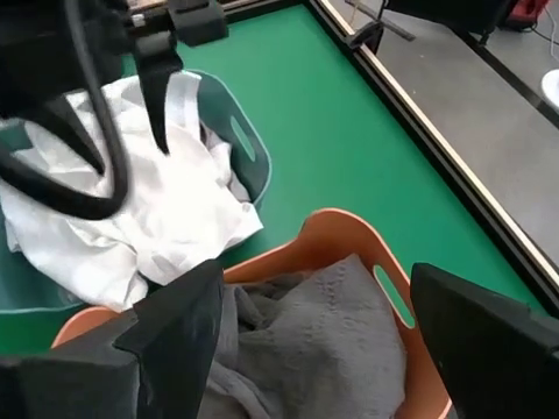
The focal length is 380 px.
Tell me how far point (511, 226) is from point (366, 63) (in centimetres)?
31.8

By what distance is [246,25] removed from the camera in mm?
638

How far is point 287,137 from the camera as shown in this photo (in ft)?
1.725

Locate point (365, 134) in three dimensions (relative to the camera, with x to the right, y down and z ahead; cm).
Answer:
(12.1, -10.6, 53.2)

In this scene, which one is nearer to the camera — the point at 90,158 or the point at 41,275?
the point at 90,158

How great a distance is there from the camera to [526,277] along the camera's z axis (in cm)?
43.4

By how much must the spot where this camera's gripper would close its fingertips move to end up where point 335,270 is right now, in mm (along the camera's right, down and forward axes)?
(37, 34, 219)

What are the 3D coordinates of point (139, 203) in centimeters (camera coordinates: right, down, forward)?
(-13.5, -0.6, 36.6)

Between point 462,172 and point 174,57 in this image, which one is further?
point 462,172

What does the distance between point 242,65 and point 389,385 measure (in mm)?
495

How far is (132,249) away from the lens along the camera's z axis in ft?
1.119

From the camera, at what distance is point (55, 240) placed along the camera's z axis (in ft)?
1.106

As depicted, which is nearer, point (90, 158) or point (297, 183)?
point (90, 158)

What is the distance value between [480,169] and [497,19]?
0.882m

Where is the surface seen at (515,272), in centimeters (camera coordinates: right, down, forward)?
(28.0, 7.5, 44.1)

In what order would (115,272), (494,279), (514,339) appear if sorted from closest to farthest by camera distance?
(514,339)
(115,272)
(494,279)

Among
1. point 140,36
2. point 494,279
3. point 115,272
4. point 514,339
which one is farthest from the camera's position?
point 494,279

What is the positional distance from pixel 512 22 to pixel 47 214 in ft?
8.010

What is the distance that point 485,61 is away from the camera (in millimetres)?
1925

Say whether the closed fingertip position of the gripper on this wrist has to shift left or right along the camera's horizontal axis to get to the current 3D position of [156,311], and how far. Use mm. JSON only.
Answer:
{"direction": "left", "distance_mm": 36}

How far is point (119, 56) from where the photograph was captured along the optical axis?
0.200 meters

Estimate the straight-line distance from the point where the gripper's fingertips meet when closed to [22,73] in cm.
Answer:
17.8

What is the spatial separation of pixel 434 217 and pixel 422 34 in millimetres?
1899

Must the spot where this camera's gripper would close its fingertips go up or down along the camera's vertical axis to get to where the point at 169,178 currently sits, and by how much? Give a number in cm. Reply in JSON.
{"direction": "up", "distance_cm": 5.0}

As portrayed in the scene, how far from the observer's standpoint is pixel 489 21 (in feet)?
6.233

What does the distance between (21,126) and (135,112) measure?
0.360ft

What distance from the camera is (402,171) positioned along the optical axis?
1.655 ft
